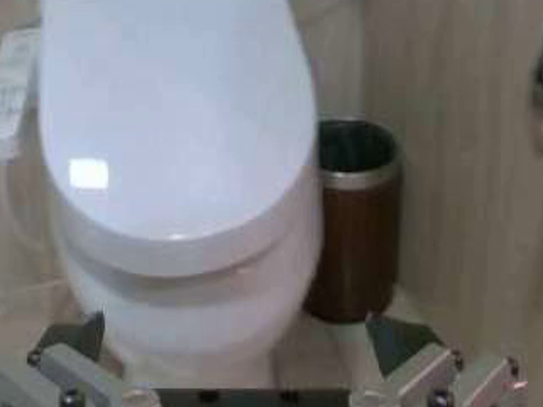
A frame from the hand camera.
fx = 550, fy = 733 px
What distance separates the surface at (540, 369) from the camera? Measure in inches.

35.8 in

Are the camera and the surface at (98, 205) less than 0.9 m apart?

yes

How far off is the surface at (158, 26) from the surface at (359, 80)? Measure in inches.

27.6 in

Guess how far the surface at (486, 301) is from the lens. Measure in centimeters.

102.2 cm

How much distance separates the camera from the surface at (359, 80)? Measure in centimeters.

140.0 cm

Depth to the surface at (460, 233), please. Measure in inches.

42.2 in

